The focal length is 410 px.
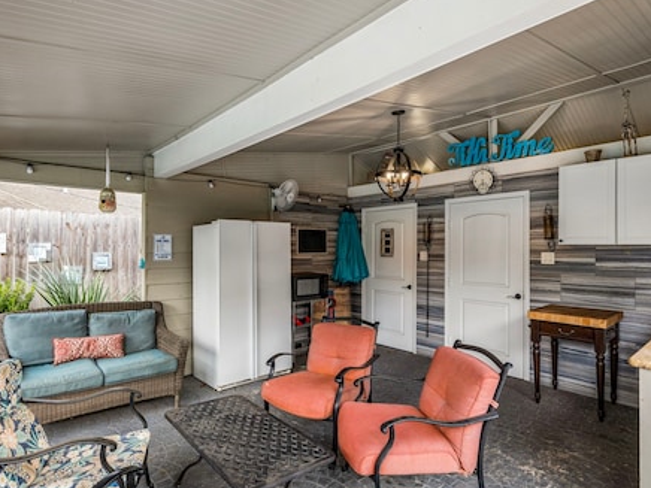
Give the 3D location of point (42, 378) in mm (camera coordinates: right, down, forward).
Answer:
(-2162, 1030, 3083)

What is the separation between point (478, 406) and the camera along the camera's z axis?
2.02 metres

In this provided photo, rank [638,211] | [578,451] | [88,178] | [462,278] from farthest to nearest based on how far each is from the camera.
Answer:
[462,278] > [88,178] > [638,211] > [578,451]

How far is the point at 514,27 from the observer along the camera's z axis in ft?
5.11

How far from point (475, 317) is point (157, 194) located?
12.4ft

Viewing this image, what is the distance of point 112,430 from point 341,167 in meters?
4.35

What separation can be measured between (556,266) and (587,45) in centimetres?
211

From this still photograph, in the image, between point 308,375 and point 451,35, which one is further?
point 308,375

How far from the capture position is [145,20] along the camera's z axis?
5.91 feet

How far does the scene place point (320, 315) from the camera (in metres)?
5.65

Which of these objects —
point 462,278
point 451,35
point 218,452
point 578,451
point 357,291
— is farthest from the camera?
point 357,291

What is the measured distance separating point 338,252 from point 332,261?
0.16 m

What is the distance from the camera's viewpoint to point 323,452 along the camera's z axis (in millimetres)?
1975

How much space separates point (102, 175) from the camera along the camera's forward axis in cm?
415

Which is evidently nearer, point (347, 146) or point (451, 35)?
point (451, 35)

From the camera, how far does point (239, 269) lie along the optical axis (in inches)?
166

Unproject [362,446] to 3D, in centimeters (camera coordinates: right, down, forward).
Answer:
(18, 103, 204)

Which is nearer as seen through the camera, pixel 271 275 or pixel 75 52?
pixel 75 52

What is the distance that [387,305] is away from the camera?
227 inches

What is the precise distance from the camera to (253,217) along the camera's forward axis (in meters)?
5.15

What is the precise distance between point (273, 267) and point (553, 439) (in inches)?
116

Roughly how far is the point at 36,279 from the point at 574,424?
550 cm

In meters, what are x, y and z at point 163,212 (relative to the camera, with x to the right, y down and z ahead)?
(-1.74, -0.33, 4.43)
